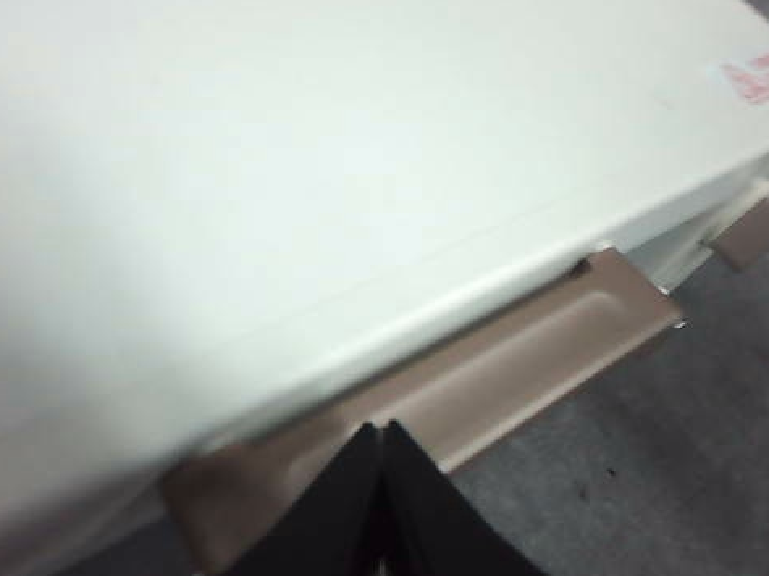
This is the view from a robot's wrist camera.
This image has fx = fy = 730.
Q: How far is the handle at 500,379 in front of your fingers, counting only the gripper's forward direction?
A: The handle at 500,379: 1.8 in.
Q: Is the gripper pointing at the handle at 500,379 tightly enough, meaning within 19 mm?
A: no
